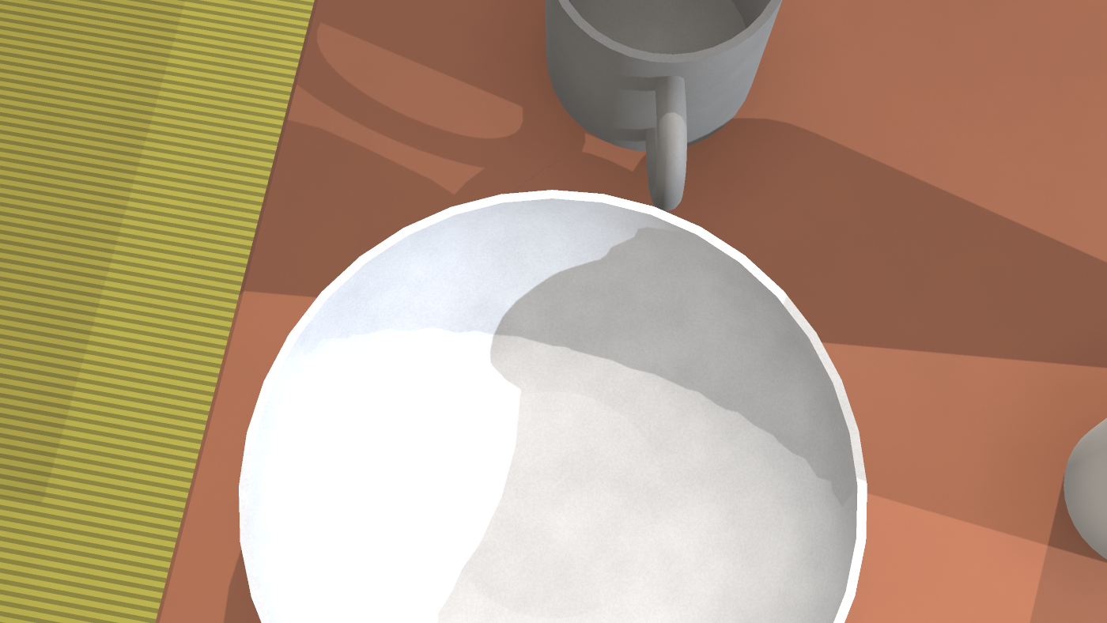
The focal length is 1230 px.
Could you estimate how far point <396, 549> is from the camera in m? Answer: 0.425 m
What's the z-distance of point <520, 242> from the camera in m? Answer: 0.426 m
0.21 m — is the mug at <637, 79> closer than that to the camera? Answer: No
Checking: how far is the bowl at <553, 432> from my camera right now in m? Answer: 0.438 m
